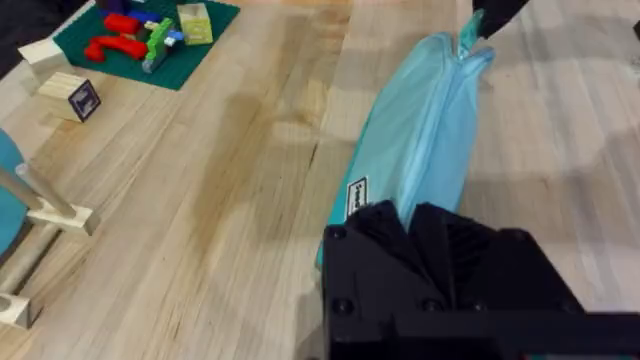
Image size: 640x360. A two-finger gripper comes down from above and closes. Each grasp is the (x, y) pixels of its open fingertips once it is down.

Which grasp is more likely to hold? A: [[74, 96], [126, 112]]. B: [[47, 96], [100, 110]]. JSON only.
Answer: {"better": "B", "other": "finger_hits_object"}

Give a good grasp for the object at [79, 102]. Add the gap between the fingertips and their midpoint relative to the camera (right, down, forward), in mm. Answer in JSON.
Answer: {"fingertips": [[38, 107], [106, 89]], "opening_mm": 58, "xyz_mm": [-226, -79, 337]}

